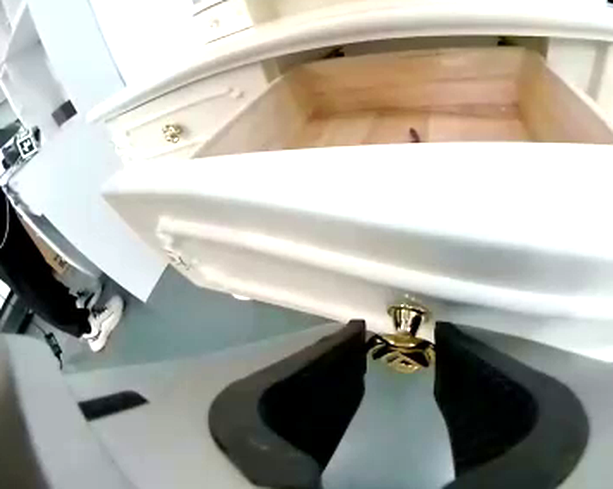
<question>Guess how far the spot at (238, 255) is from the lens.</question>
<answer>I'd estimate 151 mm.</answer>
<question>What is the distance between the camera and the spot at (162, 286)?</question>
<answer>Roughly 1297 mm from the viewpoint.</answer>
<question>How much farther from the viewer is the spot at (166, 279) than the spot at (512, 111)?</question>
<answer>1095 mm farther.</answer>
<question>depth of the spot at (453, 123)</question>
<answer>Around 249 mm.</answer>
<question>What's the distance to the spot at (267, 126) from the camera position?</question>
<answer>291 mm, roughly.</answer>
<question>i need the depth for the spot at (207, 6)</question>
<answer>Maybe 478 mm.</answer>
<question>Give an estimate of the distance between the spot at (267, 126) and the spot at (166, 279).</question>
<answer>I get 1249 mm.</answer>
